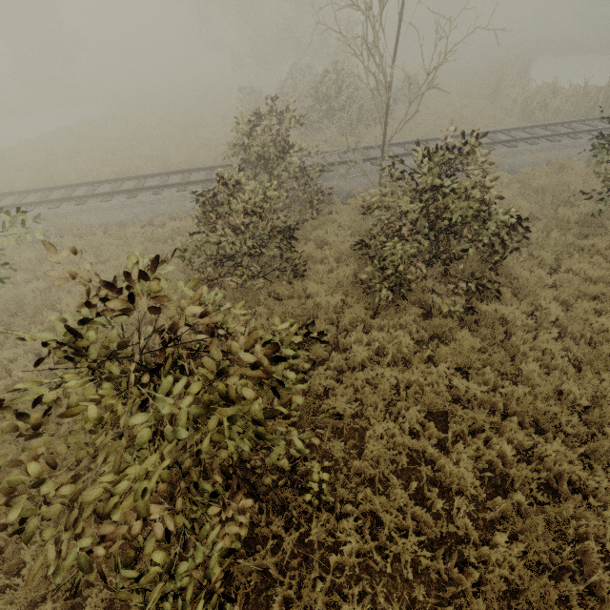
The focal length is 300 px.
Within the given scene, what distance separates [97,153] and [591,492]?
79.6ft

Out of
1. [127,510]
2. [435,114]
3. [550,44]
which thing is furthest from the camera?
[550,44]

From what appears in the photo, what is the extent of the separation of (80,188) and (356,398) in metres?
15.0

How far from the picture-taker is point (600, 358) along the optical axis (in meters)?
5.58

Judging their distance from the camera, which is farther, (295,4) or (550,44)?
(550,44)

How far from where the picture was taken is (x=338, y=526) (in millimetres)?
4078

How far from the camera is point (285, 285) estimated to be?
25.8 feet

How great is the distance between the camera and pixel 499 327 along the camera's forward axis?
244 inches

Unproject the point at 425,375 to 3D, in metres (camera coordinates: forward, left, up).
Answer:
(5.86, -2.32, -1.35)

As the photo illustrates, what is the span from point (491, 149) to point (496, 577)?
49.6 feet

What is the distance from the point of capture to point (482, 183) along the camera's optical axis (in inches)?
225

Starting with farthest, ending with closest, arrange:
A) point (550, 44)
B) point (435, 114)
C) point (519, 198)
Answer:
point (550, 44)
point (435, 114)
point (519, 198)

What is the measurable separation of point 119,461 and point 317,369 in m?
4.58

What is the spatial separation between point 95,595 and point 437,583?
4.36 metres

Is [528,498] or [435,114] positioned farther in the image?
[435,114]

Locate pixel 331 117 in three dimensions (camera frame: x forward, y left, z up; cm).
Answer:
(1705, -146, 1047)

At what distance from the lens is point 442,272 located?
805 cm

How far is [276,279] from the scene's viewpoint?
817 cm

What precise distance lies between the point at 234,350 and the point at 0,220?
1466 centimetres

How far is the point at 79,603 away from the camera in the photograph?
4.00 metres

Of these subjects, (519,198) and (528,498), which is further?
(519,198)
